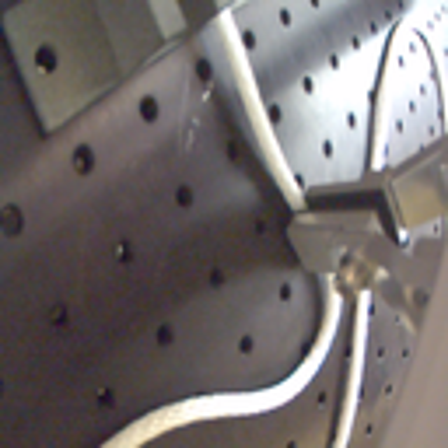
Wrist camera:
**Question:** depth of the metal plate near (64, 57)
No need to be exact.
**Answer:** 9 cm

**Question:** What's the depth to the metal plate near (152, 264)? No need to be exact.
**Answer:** 11 cm

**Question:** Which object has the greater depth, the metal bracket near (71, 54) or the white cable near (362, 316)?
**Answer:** The white cable

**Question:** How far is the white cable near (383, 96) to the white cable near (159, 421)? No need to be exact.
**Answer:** 17 cm

